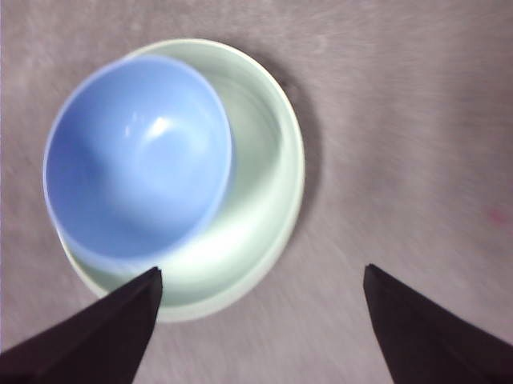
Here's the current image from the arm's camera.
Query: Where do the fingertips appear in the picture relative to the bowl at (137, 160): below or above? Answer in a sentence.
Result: The fingertips appear below the bowl at (137, 160) in the picture.
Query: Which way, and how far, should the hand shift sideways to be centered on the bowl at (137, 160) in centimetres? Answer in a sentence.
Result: The lateral move that lines the hand up with the bowl at (137, 160) is 10.4 centimeters to the left.
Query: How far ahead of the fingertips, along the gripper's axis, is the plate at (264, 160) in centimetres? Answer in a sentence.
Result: The fingertips would draw level with the plate at (264, 160) after a forward move of 15.6 centimeters.
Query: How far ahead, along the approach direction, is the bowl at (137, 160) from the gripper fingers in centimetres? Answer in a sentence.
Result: The approach depth from the fingertips to the bowl at (137, 160) is about 18.5 centimeters.
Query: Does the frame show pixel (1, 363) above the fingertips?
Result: No.
